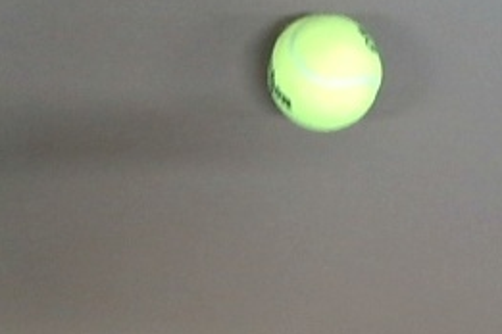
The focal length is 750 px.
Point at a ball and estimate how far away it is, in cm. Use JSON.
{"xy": [324, 77], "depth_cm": 42.7}
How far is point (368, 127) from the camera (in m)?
0.499
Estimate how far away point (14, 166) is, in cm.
50.4
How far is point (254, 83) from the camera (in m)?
0.485
